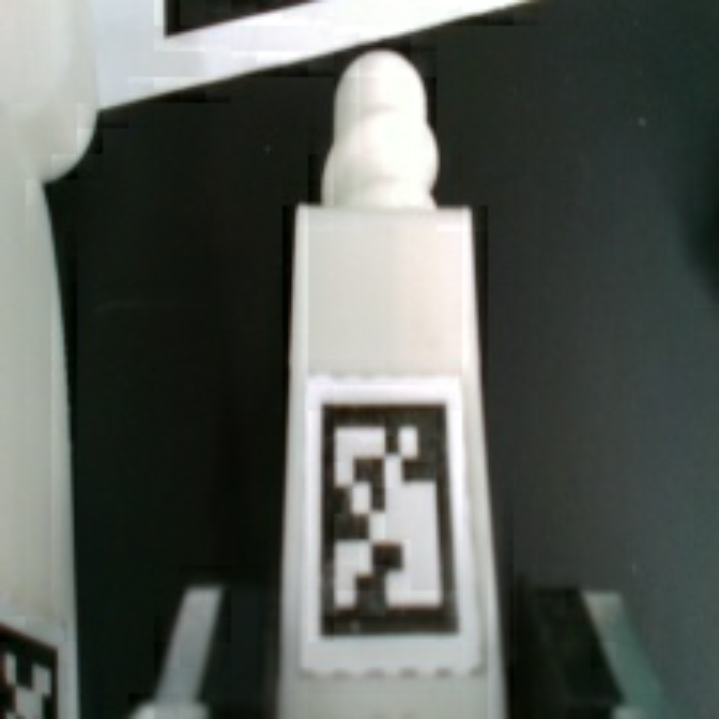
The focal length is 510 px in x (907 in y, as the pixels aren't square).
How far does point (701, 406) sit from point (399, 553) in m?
0.08

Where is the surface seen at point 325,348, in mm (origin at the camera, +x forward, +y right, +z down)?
(74, -6, 0)

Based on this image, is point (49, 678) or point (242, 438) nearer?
point (49, 678)

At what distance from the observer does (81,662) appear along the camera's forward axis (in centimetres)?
9.6

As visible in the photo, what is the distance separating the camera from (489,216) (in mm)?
123

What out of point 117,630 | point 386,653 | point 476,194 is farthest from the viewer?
point 476,194

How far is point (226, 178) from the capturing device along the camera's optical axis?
12.5cm

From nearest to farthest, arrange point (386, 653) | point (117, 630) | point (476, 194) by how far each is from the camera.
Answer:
point (386, 653) → point (117, 630) → point (476, 194)

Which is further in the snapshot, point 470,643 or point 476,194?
point 476,194

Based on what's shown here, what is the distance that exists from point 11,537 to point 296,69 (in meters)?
0.09

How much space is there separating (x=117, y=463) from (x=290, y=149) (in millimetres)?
57

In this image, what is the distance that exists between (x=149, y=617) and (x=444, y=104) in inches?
3.79

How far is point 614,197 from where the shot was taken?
12.5cm

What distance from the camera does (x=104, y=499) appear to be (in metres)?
0.10

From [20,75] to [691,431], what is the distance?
0.15 m

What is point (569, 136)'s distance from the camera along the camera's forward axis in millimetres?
130

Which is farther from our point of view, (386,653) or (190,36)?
(190,36)

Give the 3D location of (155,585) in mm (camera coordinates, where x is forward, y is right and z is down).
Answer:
(100, -41, 26)

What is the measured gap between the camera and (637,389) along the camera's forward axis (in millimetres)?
112

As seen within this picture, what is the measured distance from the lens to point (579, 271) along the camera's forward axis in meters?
0.12

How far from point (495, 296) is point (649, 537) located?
0.04 m

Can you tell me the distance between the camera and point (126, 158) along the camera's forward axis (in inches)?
4.96

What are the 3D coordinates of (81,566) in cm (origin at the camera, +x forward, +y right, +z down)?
(10.1, -5.6, 2.4)
